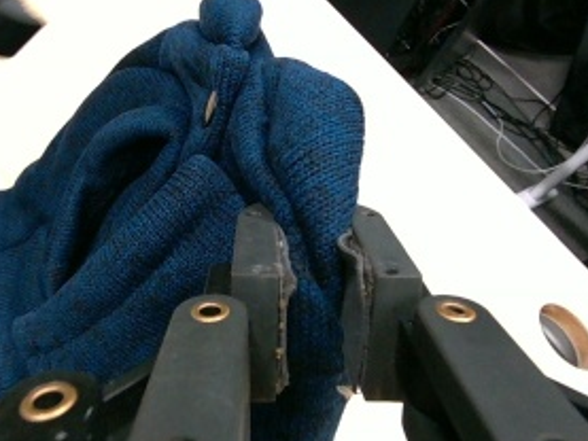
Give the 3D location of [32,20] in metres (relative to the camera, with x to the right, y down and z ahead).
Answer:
(-0.071, -0.055, 0.120)

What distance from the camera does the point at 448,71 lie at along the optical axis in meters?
2.029

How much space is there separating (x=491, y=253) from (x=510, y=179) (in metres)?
1.539

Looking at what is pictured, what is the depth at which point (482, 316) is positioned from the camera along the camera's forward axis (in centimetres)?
7.2

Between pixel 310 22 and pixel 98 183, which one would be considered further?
pixel 310 22

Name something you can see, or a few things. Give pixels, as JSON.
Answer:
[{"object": "sweater", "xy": [139, 200]}, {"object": "small metal snap", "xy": [209, 107]}]

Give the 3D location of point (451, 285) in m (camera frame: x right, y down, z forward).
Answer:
(0.108, 0.045, 0.326)

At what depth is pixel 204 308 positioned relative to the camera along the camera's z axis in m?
0.069

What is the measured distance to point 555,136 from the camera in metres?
1.963

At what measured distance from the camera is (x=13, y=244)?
0.666 ft

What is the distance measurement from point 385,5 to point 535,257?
141.9cm

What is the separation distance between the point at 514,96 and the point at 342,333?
234.5 centimetres

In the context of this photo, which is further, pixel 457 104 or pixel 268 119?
pixel 457 104

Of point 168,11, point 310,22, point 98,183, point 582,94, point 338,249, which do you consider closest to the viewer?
point 338,249

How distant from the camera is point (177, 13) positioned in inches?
15.35

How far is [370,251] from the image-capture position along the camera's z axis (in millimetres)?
84

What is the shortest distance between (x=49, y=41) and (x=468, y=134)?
1.737m

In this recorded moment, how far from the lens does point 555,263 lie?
38.9 cm
